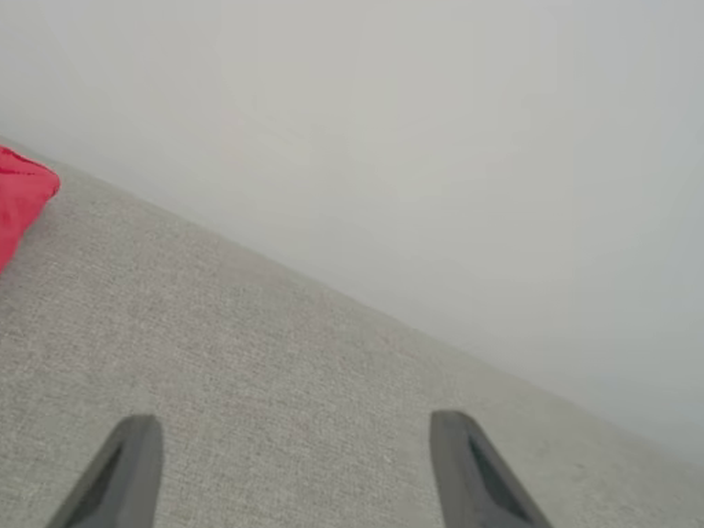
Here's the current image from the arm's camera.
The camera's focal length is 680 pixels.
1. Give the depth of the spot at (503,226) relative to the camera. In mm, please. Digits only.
608
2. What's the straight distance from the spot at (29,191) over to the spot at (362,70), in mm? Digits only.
285
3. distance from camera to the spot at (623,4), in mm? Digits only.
526
